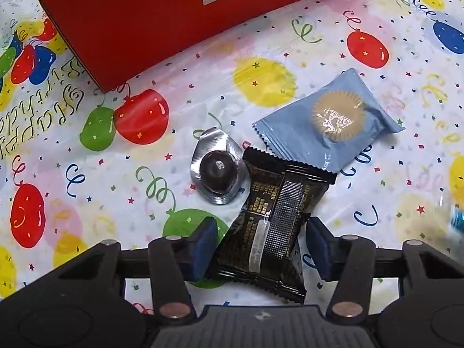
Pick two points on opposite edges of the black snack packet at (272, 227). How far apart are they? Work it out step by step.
Actual size: about 7.1 cm
Edge pixels: (256, 285), (291, 161)
Size in the image = sqrt((291 - 256)^2 + (285 - 161)^2) = 129 px
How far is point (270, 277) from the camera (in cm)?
14.4
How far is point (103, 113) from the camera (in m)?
0.207
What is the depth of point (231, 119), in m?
0.204
